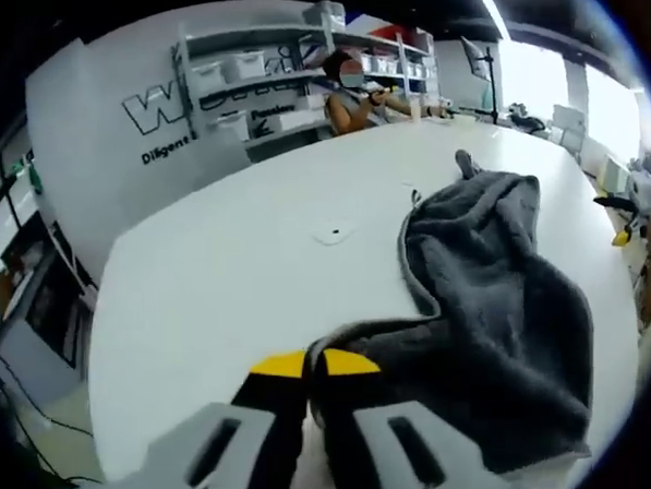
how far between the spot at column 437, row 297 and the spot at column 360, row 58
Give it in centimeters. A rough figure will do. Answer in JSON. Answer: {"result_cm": 339}
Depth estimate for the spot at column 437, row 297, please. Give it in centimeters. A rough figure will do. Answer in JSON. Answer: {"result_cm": 21}
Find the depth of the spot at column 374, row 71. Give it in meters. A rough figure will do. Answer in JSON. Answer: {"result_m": 2.51}
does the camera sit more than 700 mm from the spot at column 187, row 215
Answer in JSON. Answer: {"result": false}
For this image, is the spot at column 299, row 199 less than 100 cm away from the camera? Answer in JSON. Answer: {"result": true}
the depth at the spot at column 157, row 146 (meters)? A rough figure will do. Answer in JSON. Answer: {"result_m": 1.56}
